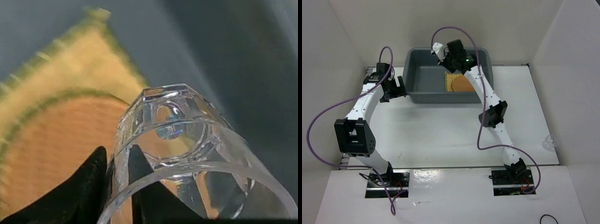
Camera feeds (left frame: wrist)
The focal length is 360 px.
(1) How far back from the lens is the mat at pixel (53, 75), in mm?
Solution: 353 millimeters.
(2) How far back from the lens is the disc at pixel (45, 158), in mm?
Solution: 333 millimeters.
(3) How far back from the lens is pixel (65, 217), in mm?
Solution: 77 millimeters.
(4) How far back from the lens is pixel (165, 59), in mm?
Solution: 413 millimeters.
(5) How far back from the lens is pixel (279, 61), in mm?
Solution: 342 millimeters.
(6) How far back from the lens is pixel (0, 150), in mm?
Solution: 328 millimeters.
